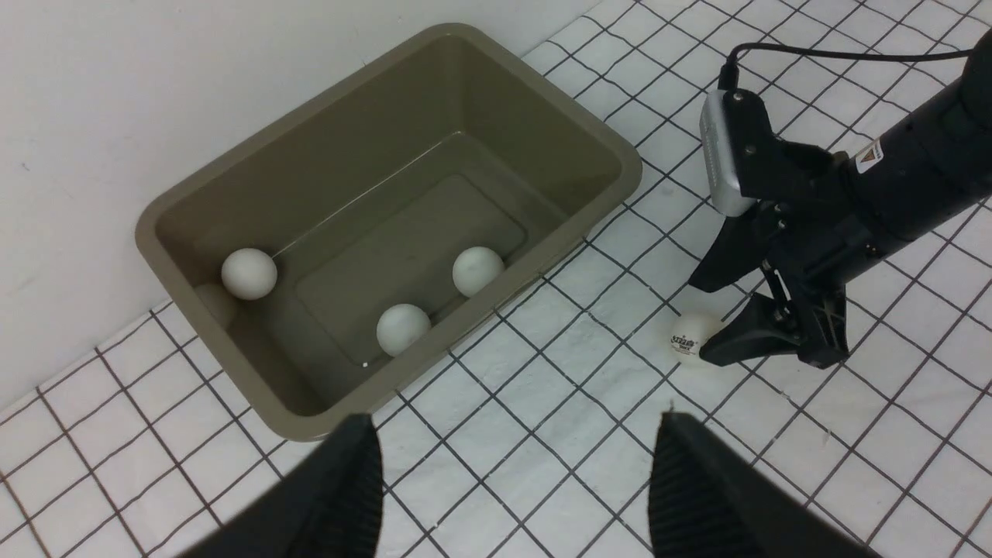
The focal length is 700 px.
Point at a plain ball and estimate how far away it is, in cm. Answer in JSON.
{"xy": [249, 273], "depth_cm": 53.6}
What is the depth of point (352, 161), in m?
0.578
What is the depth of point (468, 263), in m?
0.524
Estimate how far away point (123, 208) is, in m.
0.492
